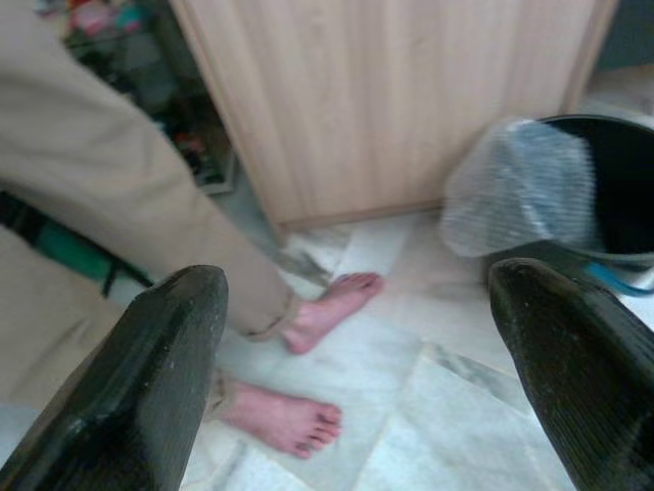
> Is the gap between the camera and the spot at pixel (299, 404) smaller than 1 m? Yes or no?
yes
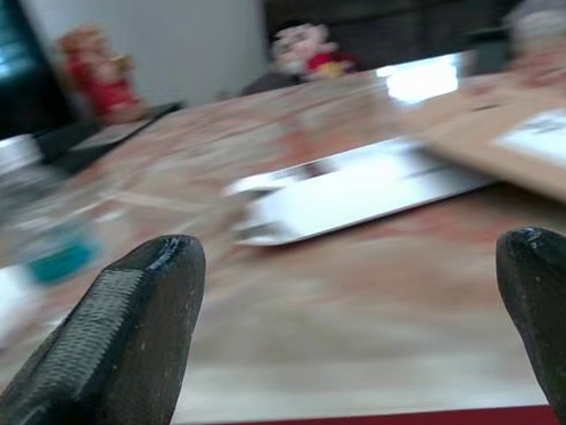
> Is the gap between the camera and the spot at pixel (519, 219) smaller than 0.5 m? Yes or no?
yes
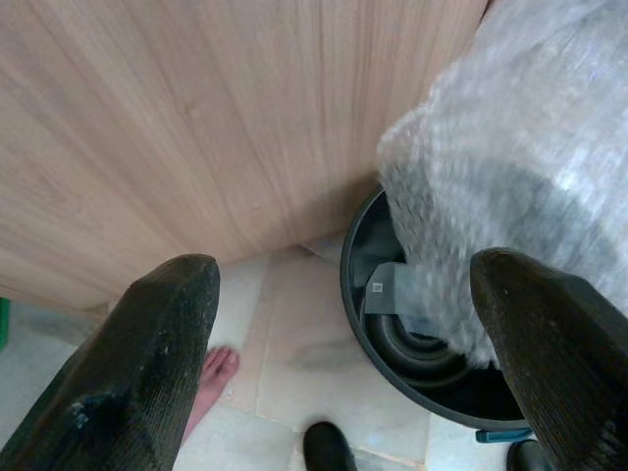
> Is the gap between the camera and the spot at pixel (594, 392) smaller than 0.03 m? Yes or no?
no
